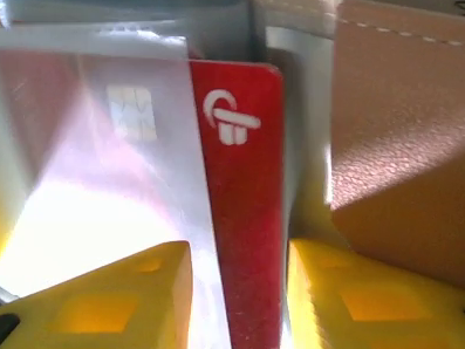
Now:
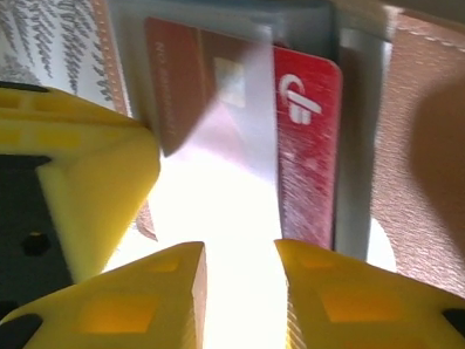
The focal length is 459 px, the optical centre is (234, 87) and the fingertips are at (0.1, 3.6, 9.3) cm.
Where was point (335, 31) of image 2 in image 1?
[257, 31]
